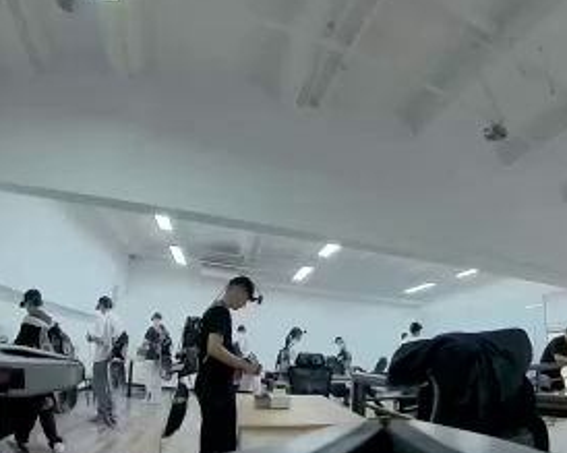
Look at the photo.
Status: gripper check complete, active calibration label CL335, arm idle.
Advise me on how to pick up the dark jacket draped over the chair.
Pinch a fold of the fabric near the top and lift it slowly so it doesn't snag or drag the chair.
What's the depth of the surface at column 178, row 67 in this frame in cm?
285 centimeters.
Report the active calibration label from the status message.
CL335
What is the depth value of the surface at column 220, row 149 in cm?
271 centimeters.
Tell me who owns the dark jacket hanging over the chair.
I can't tell from the photo who owns the jacket.
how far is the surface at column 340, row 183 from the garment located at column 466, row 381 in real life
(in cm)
247 centimeters.
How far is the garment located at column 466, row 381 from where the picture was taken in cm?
50 centimeters.
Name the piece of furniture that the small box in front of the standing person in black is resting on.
A light wooden table
